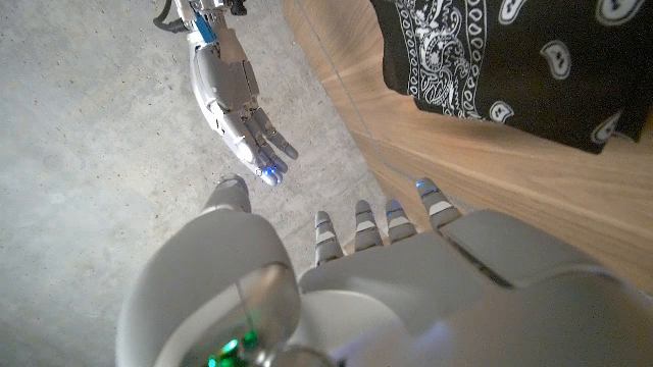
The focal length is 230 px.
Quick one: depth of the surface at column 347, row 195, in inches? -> 35.2in
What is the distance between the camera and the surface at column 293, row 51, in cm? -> 71.7cm
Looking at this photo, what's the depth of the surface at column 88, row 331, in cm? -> 81.5cm
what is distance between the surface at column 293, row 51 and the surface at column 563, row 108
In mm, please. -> 717mm
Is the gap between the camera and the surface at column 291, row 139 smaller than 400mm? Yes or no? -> No
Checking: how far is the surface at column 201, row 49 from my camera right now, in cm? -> 25.4cm
